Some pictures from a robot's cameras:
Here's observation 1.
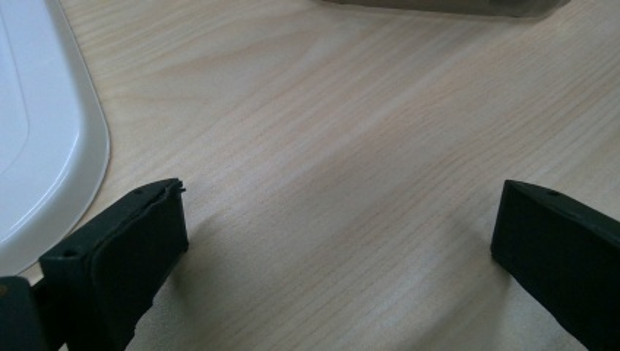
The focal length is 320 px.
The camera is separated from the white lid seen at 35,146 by 9.9 cm.
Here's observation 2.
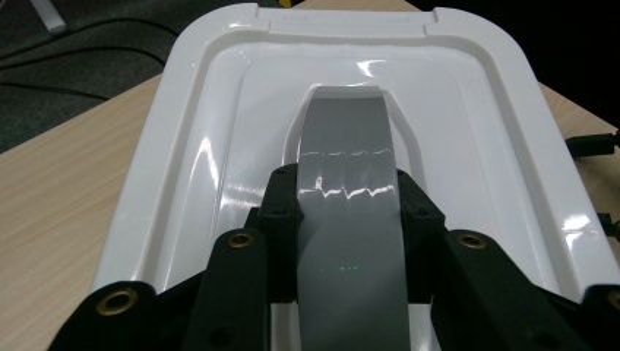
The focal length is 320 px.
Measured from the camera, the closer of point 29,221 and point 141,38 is point 29,221.
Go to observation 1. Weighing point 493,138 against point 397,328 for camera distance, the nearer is point 397,328.
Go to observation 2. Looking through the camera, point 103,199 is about 29.4 cm away.
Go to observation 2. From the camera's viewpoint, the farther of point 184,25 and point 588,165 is point 184,25.
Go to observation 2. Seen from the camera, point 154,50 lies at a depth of 132.1 cm.
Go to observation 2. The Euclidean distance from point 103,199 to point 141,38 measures 133.2 cm.
